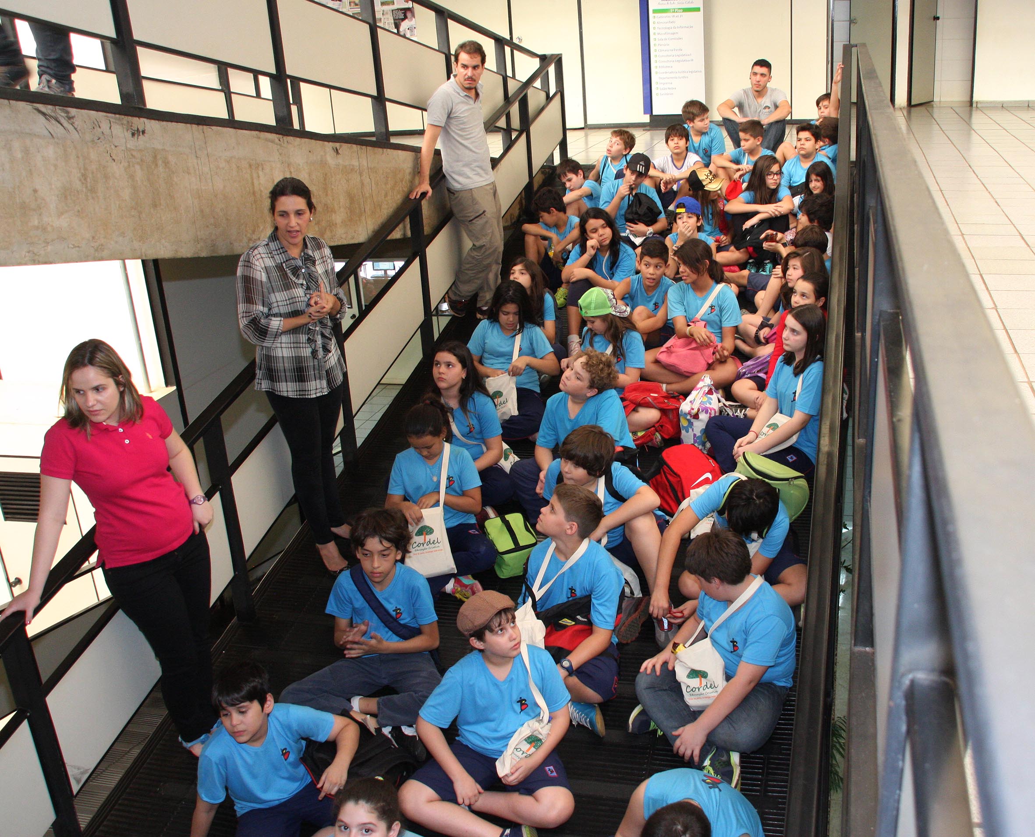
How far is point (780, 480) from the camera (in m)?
3.814
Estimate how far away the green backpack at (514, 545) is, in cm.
419.1
